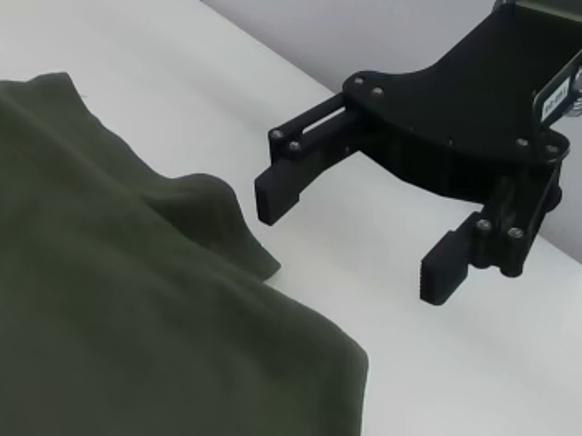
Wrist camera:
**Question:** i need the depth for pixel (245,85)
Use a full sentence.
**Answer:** The image puts pixel (245,85) at a depth of 72.9 centimeters.

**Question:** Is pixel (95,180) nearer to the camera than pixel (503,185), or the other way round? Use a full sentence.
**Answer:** For pixel (503,185) versus pixel (95,180), closer to the camera is pixel (503,185).

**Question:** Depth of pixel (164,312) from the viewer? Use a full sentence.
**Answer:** The depth of pixel (164,312) is 43.0 centimeters.

